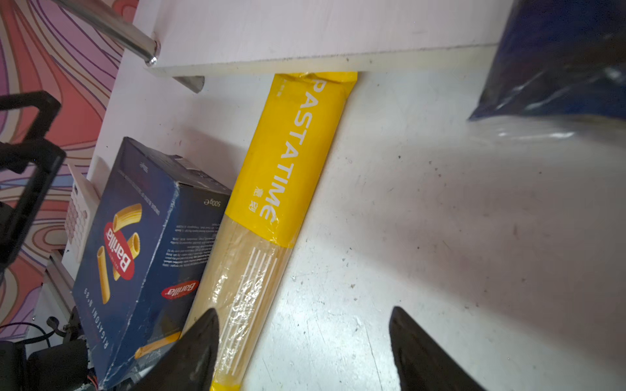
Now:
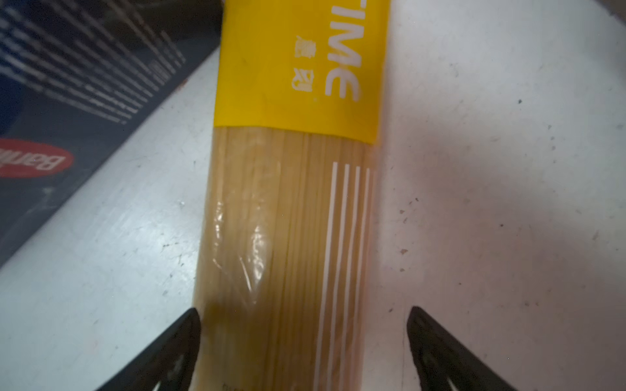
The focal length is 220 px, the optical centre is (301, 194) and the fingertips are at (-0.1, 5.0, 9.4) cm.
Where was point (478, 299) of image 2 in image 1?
[419, 310]
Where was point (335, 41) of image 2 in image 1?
[271, 192]
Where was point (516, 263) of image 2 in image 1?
[441, 274]
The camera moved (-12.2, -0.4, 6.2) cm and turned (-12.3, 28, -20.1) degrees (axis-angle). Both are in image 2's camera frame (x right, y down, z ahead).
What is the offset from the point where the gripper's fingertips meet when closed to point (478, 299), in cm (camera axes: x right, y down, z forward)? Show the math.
Same point in image 1: (419, 310)
Lens distortion: small
Without the rotation = (419, 310) rotated by (12.3, -28, 20.1) degrees = (268, 259)
Disparity in x = 268 - 478 = -210 px
Pixels from centre = 268 - 301 = -33 px
Depth = (focal length × move right - pixels from centre × move ahead) / disparity = (220 × (-12.2) - (-33) × 6.2) / (-210) = (-2684 - (-204.6)) / (-210) = -2479.4 / (-210) = 11.8 cm
Right of the camera ≈ 9.6 cm
Down from the camera ≈ 5.3 cm
Offset = (right, down, depth) - fingertips = (9.6, 5.3, 11.8) - (-0.1, 5.0, 9.4) = (9.7, 0.3, 2.4) cm
Between the fingers? no
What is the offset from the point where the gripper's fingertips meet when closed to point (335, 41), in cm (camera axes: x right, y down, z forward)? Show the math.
Same point in image 1: (271, 192)
Lens distortion: small
Without the rotation = (271, 192) rotated by (12.3, -28, 20.1) degrees = (154, 103)
Disparity in x = 154 - 335 = -181 px
Pixels from centre = 154 - 301 = -147 px
Depth = (focal length × move right - pixels from centre × move ahead) / disparity = (220 × (-12.2) - (-147) × 6.2) / (-181) = (-2684 - (-911.4)) / (-181) = -1772.6 / (-181) = 9.8 cm
Right of the camera ≈ 1.5 cm
Down from the camera ≈ -6.4 cm
Offset = (right, down, depth) - fingertips = (1.5, -6.4, 9.8) - (-0.1, 5.0, 9.4) = (1.6, -11.4, 0.4) cm
Between the fingers? no
